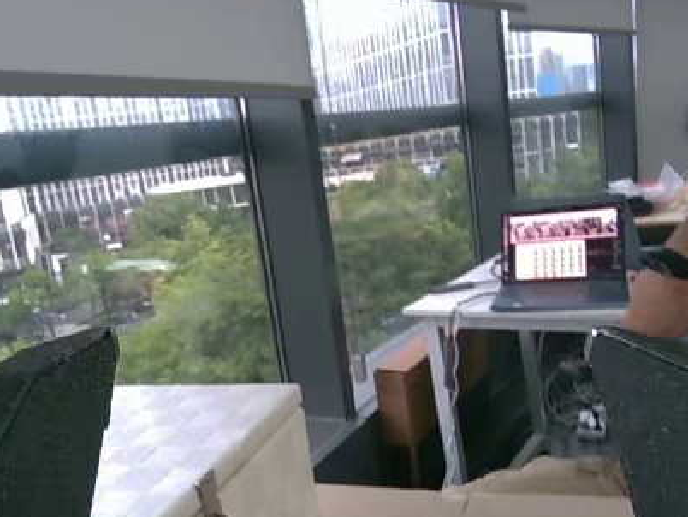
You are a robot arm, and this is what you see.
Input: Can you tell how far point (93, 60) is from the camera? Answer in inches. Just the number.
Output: 36.0
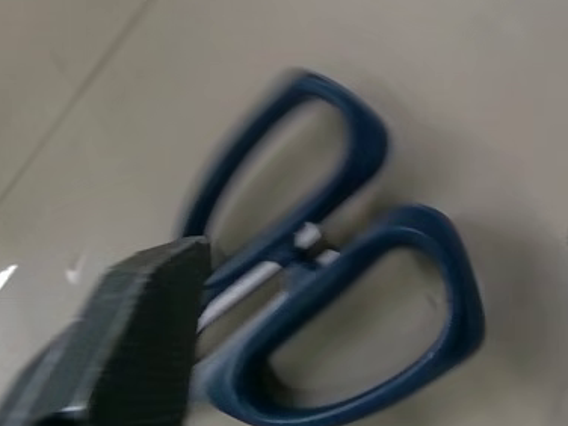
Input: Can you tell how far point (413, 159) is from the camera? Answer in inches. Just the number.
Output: 5.4
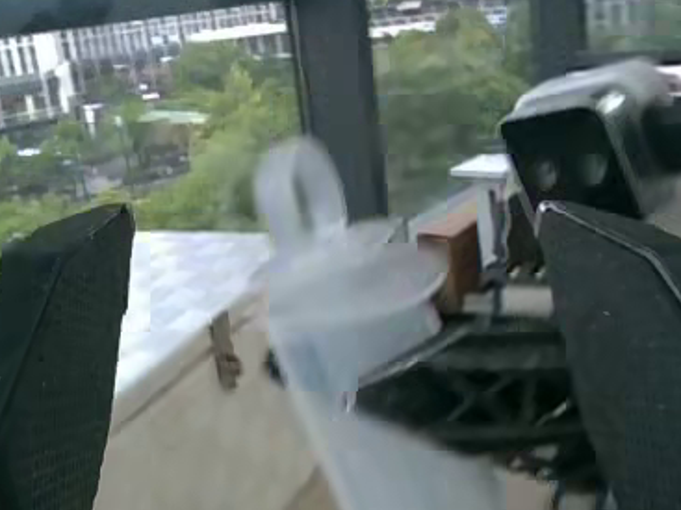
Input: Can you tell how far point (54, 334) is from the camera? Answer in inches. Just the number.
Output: 2.8
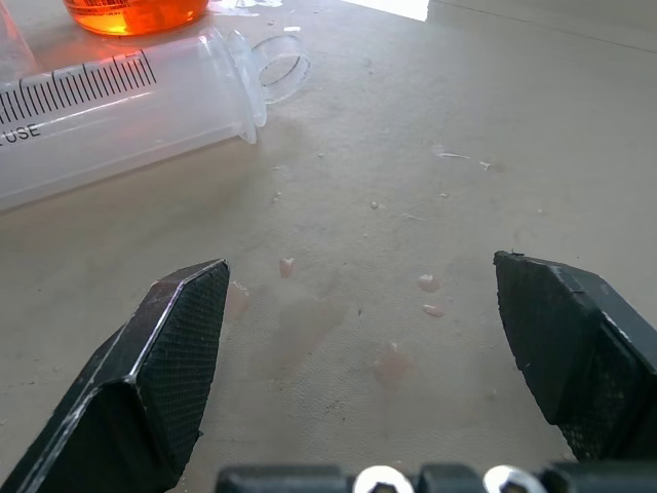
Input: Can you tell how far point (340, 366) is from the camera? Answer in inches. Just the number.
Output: 4.0
